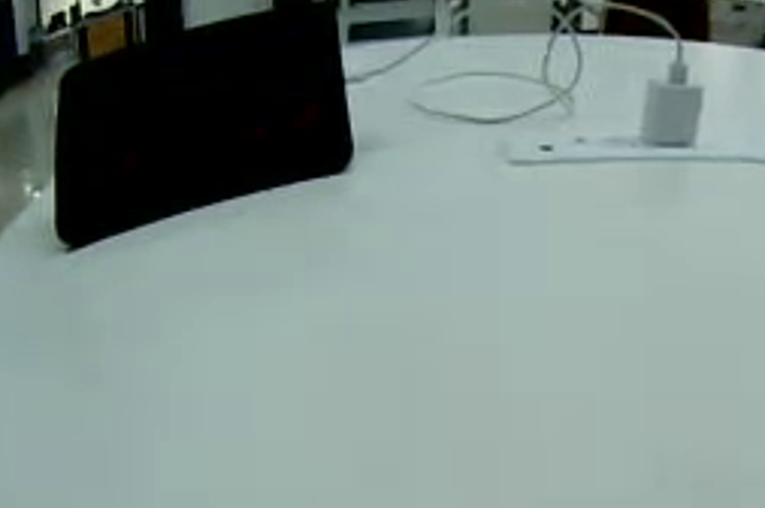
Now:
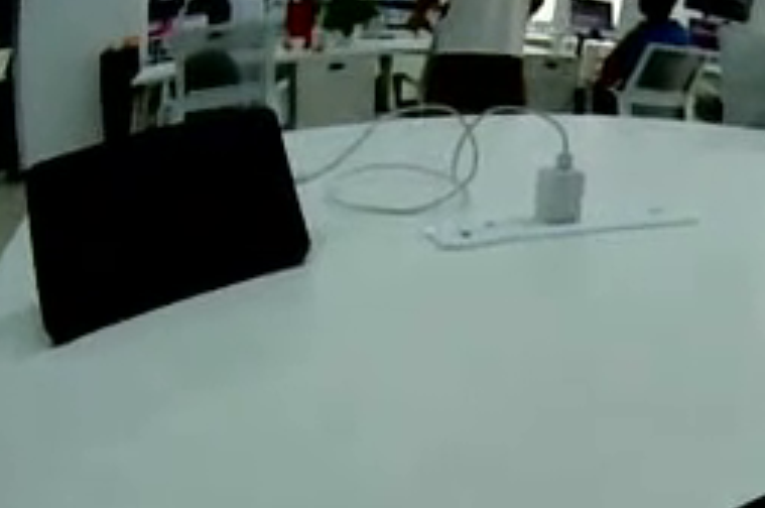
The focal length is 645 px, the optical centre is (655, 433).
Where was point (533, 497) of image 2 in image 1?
[463, 493]
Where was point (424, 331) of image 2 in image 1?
[440, 253]
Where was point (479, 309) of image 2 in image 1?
[519, 233]
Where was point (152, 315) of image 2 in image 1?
[174, 219]
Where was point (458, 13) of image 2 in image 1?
out of view
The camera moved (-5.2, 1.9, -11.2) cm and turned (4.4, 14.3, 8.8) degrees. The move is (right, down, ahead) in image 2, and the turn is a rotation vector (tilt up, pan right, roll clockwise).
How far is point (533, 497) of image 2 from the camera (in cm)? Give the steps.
Match in image 1: (463, 493)
Lens distortion: small
With the camera's turn undone = (463, 493) rotated by (-4.4, -14.3, -8.8) degrees = (284, 599)
Disparity in x = 284 − 533 = -249 px
Pixels from centre = 284 − 655 = -371 px
Depth = (focal length × move right − pixels from centre × move ahead) ÷ disparity = (645 × (-5.2) − (-371) × (-11.2)) ÷ (-249) = (-3354 − 4155.2) ÷ (-249) = -7509.2 ÷ (-249) = 30.2 cm
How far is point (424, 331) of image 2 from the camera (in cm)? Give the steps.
Match in image 1: (440, 253)
Lens distortion: too large to triangulate
Estimated depth ≈ 39.9 cm
